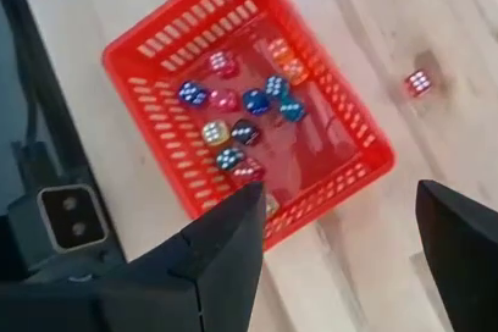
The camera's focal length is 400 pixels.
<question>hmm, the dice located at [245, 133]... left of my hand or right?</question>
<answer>Left, no doubt.</answer>
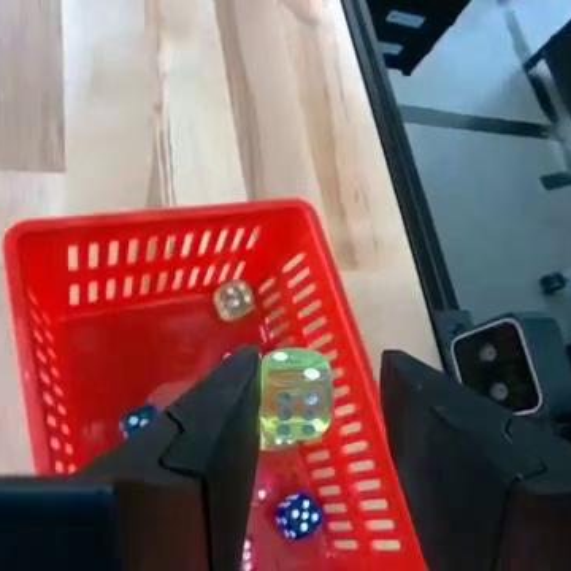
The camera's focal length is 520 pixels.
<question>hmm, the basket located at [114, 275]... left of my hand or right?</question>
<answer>Left, no doubt.</answer>
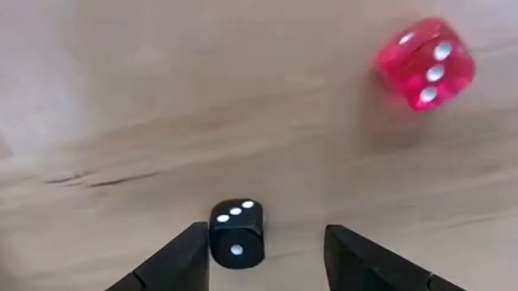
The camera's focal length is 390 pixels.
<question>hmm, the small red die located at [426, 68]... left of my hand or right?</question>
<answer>Right, no doubt.</answer>
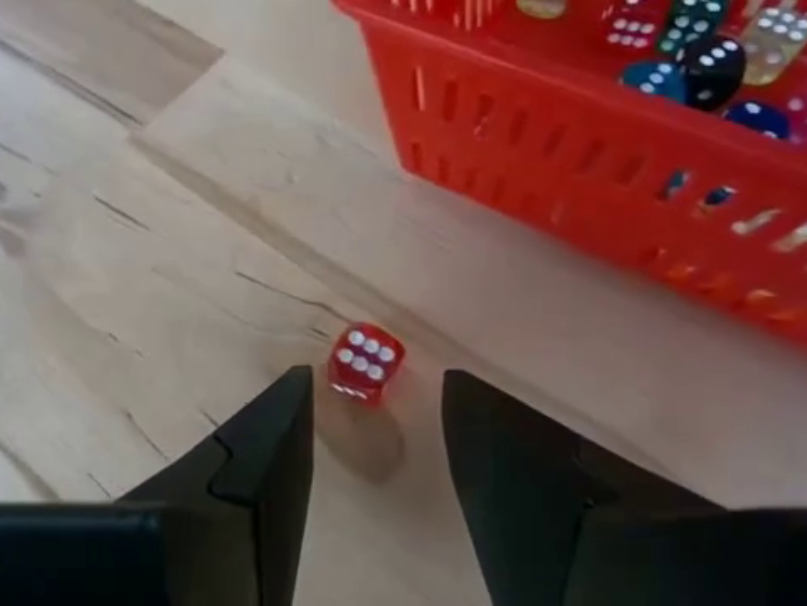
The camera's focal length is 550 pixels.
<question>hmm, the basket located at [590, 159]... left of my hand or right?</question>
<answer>Right, no doubt.</answer>
